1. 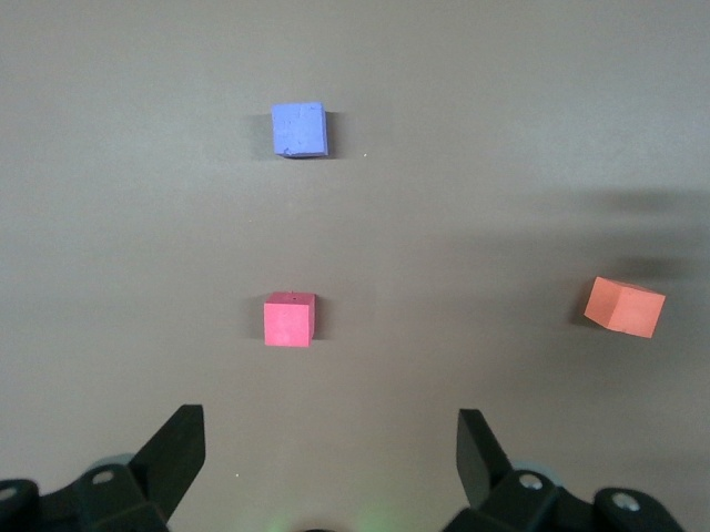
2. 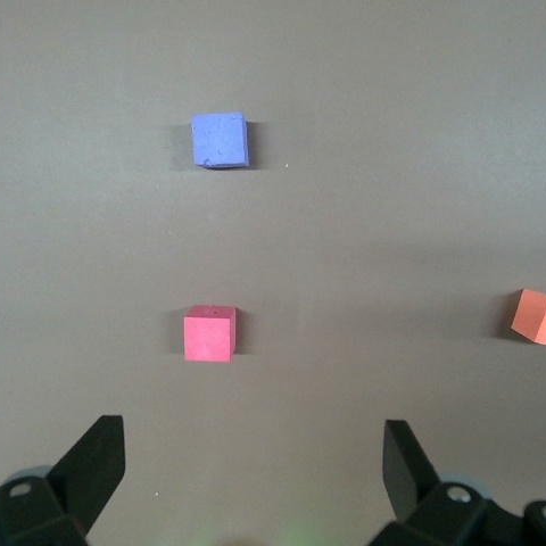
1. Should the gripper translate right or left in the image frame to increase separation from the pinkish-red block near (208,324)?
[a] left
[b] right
b
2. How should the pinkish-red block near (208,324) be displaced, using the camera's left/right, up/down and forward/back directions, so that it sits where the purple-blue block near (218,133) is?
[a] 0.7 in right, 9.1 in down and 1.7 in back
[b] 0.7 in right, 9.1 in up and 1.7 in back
b
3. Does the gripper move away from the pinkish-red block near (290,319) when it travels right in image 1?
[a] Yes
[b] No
a
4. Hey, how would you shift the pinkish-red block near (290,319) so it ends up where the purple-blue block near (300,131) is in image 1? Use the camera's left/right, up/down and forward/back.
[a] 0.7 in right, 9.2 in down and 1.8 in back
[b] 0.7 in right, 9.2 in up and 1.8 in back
b
